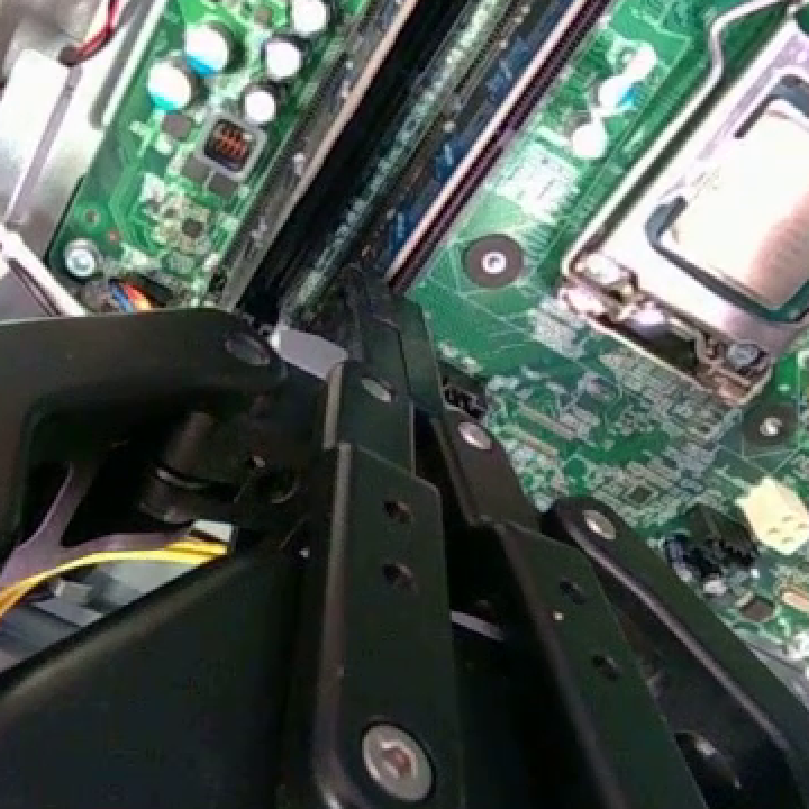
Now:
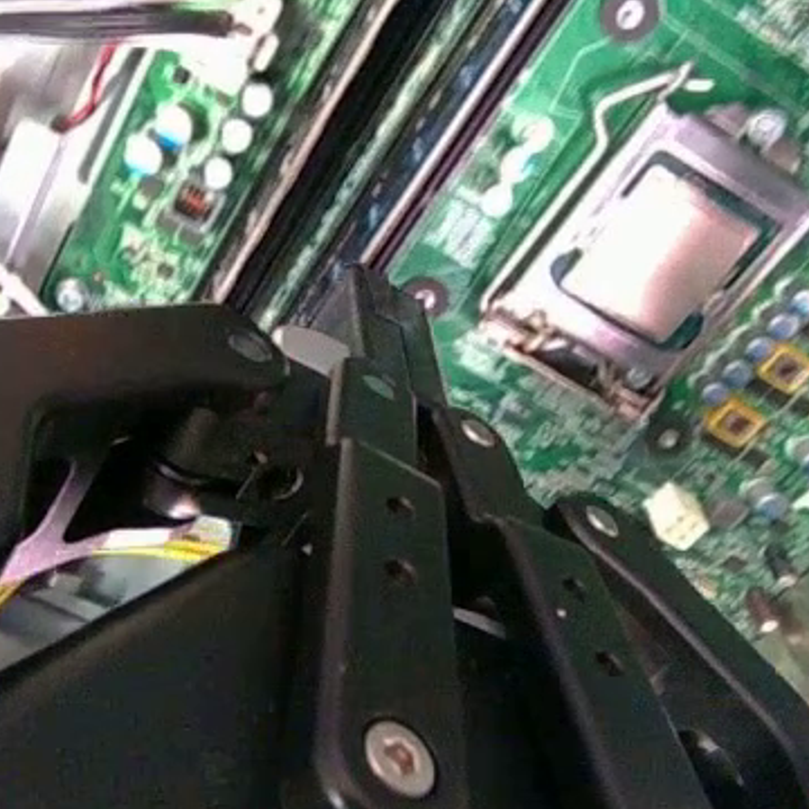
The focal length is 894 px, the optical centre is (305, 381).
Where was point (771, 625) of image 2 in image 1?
out of view
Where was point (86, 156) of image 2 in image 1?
[100, 92]
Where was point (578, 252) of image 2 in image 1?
[681, 203]
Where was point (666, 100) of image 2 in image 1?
[797, 15]
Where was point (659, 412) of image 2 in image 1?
[763, 395]
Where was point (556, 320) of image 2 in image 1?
[649, 285]
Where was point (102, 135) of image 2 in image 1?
[120, 66]
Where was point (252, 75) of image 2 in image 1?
out of view
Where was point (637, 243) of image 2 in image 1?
[752, 192]
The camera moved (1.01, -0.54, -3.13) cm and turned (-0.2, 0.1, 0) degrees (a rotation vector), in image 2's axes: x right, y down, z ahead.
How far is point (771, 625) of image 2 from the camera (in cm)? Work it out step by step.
In image 1: out of view, so can't triangulate
Depth ≈ 25.1 cm
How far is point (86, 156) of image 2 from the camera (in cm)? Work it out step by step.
In image 1: (100, 92)
Lens distortion: small
Corrected for the turn = (100, 92) rotated by (0.2, -0.1, 0) degrees = (98, 88)
Disparity in y = 88 - 156 = -68 px
Pixels from centre = 88 - 381 = -293 px
Depth = (focal length · move down - pixels from centre · move ahead) / disparity = (894 · (-0.54) - (-293) · (-3.13)) / (-68) = (-482.76 - 917.09) / (-68) = -1399.85 / (-68) = 20.6 cm
